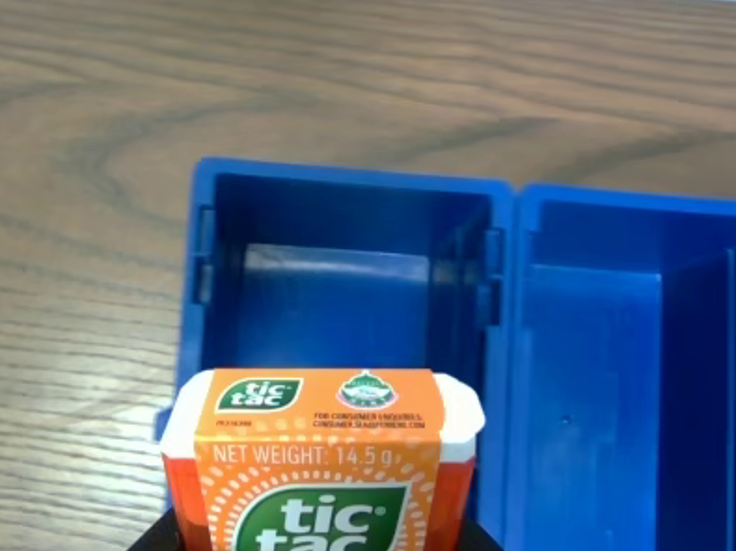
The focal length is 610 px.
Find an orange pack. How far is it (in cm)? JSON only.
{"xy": [317, 456], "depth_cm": 6.8}
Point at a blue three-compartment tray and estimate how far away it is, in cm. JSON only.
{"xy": [675, 334], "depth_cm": 25.0}
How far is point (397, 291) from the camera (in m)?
0.260
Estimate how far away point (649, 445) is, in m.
0.255
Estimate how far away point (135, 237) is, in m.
0.267
